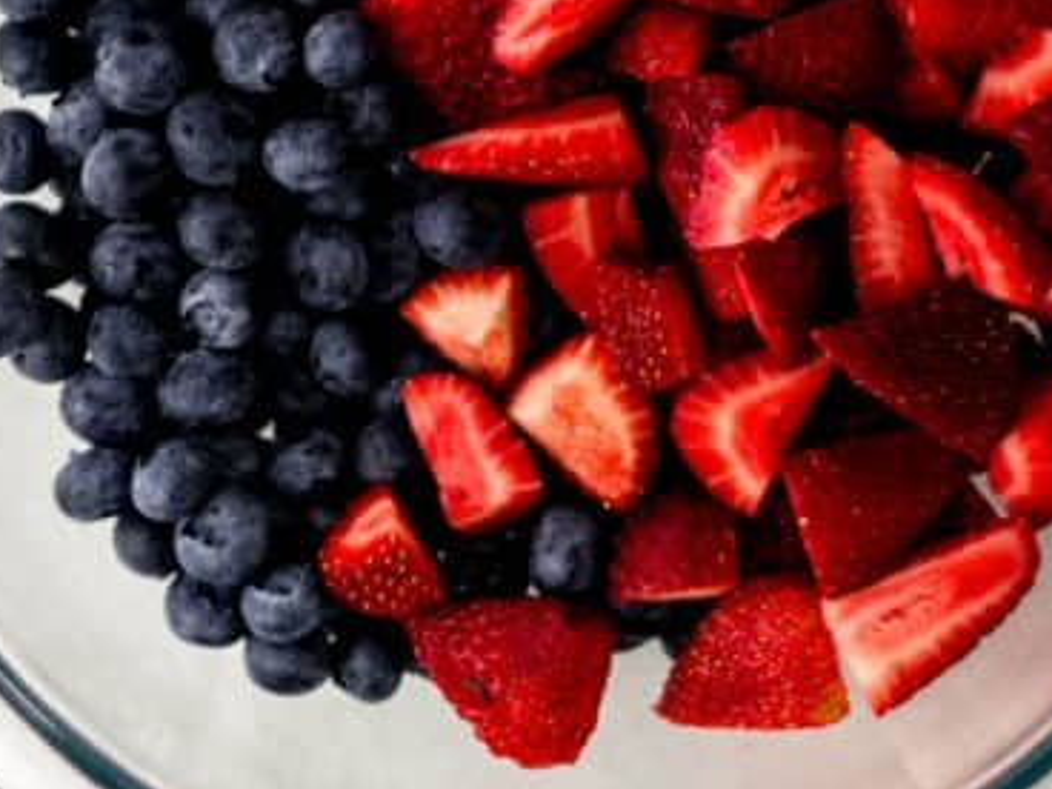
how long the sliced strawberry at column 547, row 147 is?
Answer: About 35 mm
